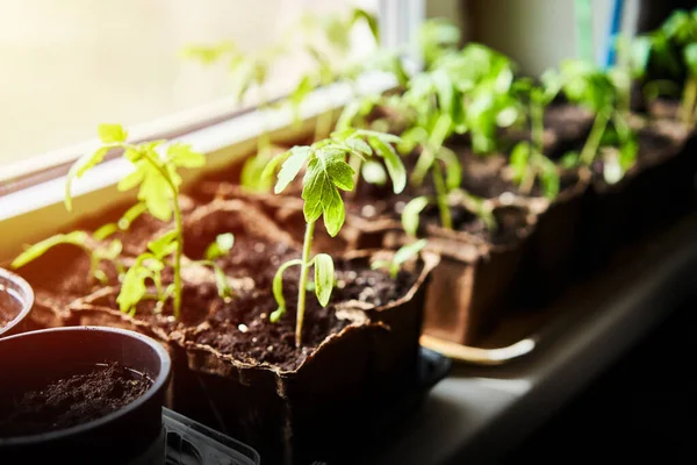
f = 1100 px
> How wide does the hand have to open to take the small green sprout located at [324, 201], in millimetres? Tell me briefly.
The small green sprout located at [324, 201] measures 55mm across.
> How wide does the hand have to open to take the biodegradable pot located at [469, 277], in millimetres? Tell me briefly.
The biodegradable pot located at [469, 277] measures 76mm across.
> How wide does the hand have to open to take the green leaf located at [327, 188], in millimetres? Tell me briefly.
The green leaf located at [327, 188] measures 19mm across.
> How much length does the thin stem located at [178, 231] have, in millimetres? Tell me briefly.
In real life, the thin stem located at [178, 231] is about 78mm long.
